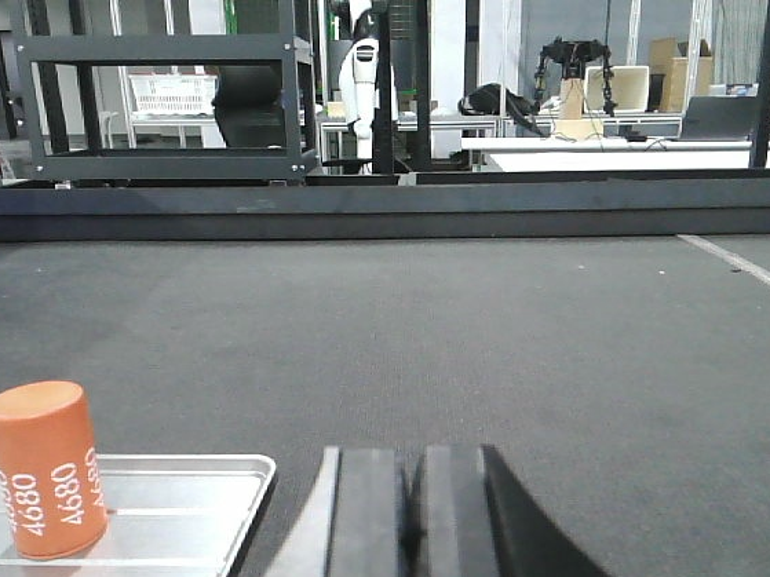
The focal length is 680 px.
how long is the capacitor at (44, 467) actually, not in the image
9.2cm
